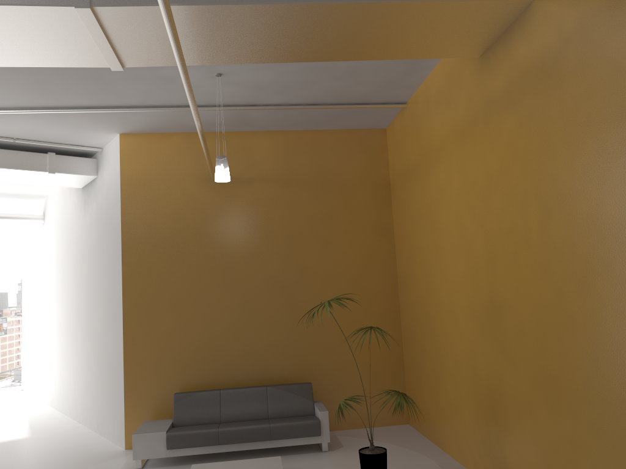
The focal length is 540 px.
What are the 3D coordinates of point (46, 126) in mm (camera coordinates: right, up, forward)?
(-3688, 1495, 7511)

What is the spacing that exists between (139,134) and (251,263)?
8.34 ft

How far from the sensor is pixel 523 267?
4468mm

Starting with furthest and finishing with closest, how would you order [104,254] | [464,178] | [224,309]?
[104,254], [224,309], [464,178]

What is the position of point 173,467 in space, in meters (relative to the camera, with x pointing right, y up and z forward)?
(-1.68, -2.81, 6.54)

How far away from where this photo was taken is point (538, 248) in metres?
4.23

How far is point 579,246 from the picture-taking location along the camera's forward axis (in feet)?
12.2

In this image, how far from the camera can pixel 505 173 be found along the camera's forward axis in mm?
4700

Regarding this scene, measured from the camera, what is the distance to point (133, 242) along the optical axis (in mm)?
7831

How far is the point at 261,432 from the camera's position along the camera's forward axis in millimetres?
6669

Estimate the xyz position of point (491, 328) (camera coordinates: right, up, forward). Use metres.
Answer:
(1.68, -0.89, 5.11)

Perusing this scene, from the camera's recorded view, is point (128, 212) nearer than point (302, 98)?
No

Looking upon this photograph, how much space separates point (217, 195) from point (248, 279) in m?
1.33

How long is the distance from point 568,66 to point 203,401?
5887 millimetres

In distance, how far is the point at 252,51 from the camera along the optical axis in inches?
181

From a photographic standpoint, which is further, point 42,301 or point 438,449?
point 42,301

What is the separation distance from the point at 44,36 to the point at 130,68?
1.76 meters

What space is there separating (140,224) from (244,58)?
3.93m

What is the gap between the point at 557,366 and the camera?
404cm

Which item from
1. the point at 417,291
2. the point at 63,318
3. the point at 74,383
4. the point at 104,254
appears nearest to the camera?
the point at 417,291

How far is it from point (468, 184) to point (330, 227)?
304 centimetres

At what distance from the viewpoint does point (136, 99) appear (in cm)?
671

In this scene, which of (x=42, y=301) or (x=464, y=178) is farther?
(x=42, y=301)
